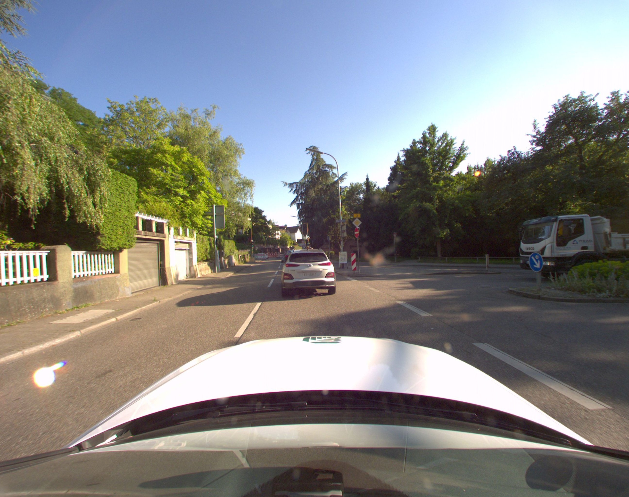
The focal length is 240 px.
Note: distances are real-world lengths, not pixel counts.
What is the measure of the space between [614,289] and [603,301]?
32.9 inches

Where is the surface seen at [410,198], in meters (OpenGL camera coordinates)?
(9.89, 5.13, -25.29)

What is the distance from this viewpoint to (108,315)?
619 centimetres

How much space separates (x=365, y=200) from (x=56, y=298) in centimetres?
2753

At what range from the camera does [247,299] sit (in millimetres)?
7660

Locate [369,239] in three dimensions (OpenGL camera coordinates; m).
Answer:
(6.20, 0.87, -28.66)

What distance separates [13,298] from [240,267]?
2062 centimetres

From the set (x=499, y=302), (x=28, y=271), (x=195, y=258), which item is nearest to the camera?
(x=499, y=302)

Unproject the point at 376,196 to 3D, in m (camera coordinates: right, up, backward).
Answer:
(7.01, 5.98, -28.45)

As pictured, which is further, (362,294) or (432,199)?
(432,199)

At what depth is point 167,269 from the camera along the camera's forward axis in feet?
40.6

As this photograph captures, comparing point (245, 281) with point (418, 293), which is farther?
point (245, 281)

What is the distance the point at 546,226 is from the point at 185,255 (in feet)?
65.2

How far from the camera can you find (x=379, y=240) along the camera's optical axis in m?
28.6

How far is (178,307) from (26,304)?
323 cm

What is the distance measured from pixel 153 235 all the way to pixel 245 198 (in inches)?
684

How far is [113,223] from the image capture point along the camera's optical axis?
8.12 m

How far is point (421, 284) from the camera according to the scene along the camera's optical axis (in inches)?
384

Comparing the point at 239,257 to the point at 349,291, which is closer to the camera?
the point at 349,291

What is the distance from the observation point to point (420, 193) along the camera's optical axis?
83.6 ft

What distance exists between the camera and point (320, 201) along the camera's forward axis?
2010 inches

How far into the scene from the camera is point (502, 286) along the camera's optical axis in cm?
904

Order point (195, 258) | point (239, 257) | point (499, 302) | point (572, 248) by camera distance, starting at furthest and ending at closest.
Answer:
point (239, 257)
point (195, 258)
point (572, 248)
point (499, 302)
